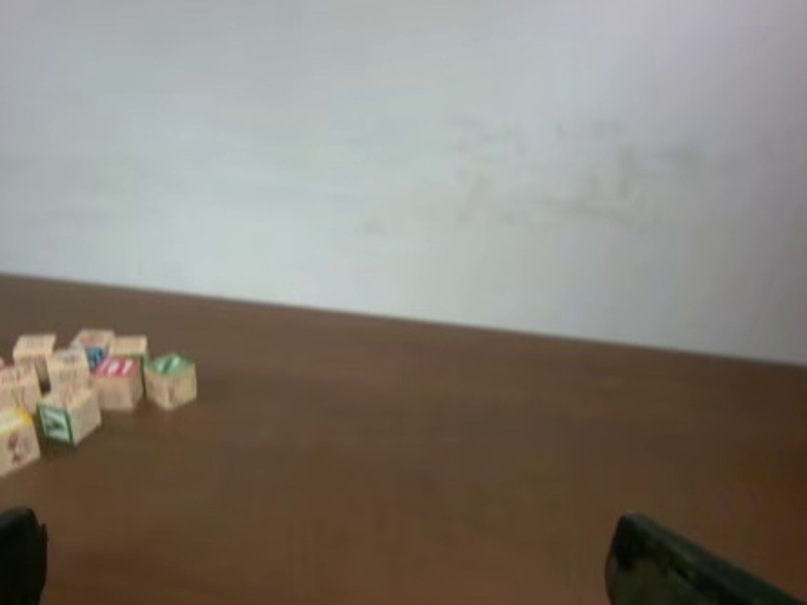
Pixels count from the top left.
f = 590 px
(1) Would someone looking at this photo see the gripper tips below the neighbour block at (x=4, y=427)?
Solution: Yes.
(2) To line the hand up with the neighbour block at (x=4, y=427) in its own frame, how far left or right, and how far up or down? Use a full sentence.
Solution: The gripper should go 213 millimeters to the left and 152 millimeters down.
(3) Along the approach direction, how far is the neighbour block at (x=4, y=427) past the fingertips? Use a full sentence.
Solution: Only counting the approach direction, the neighbour block at (x=4, y=427) is forward of the fingertip plane by 252 millimeters.
